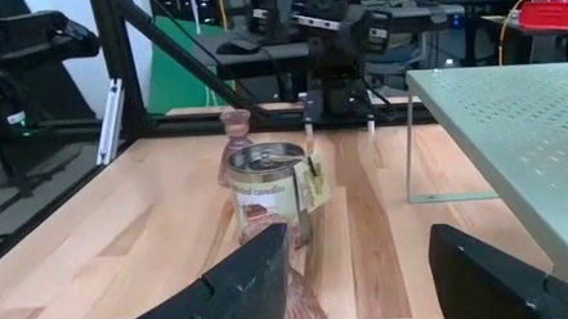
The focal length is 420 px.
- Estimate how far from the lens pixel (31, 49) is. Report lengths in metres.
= 0.813
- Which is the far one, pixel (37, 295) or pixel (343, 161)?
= pixel (343, 161)
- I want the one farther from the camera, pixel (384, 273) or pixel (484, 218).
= pixel (484, 218)
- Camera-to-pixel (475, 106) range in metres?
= 0.290
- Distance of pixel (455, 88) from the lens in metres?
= 0.341
